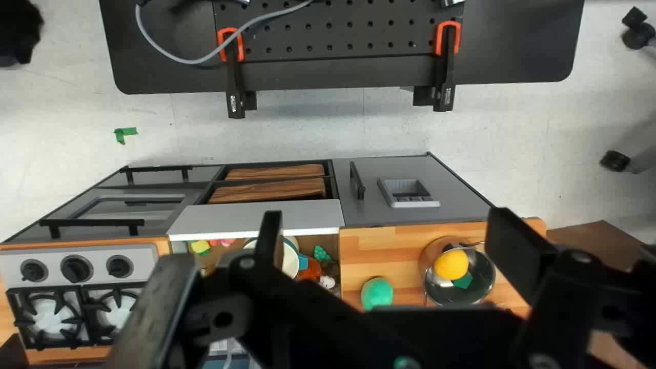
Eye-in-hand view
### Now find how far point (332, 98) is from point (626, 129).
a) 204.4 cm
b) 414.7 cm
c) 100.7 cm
c) 100.7 cm

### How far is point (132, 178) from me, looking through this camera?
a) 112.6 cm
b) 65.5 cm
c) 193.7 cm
a) 112.6 cm

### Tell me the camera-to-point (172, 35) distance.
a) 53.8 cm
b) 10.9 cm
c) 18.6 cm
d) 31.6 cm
a) 53.8 cm

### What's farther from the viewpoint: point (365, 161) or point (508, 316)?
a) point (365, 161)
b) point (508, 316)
a) point (365, 161)

